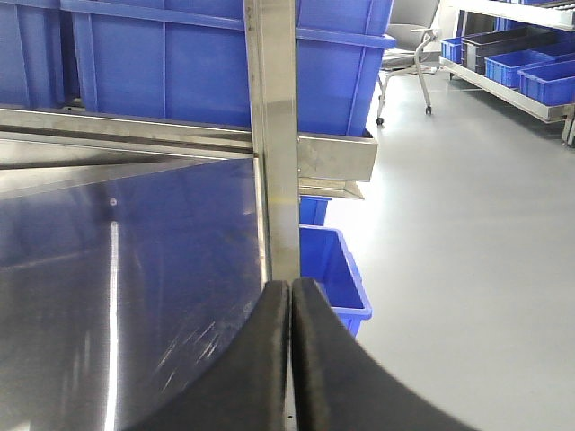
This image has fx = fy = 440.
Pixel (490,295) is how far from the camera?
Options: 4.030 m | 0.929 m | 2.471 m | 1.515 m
1.515 m
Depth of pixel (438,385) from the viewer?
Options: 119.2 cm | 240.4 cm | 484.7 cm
119.2 cm
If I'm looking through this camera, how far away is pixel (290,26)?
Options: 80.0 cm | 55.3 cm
55.3 cm
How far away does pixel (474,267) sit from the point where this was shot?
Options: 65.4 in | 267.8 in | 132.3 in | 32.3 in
65.4 in
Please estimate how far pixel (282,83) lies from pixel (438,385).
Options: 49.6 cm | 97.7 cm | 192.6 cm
97.7 cm
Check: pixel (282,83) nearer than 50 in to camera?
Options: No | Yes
Yes
